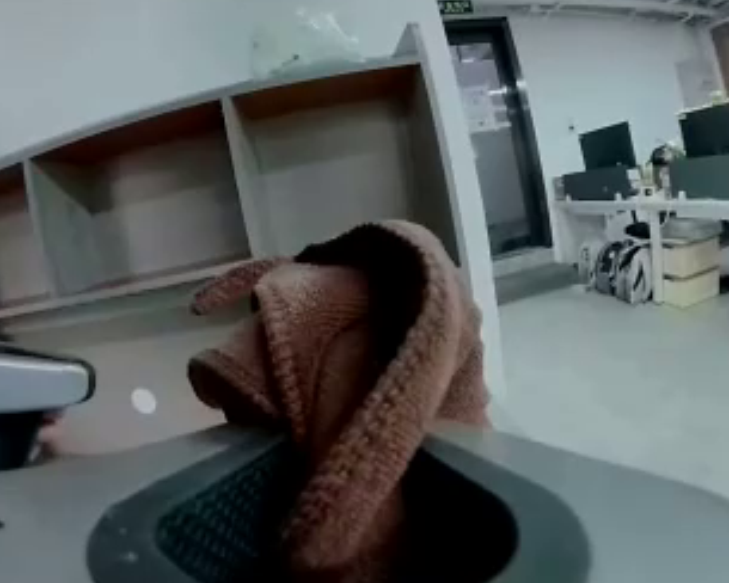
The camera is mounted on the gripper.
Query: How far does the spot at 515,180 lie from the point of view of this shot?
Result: 328.7 cm
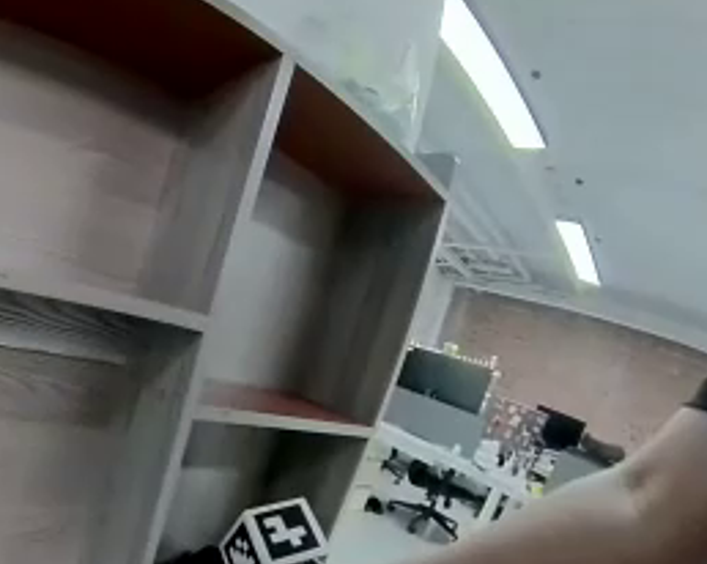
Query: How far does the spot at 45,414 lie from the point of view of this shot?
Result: 29.3 cm
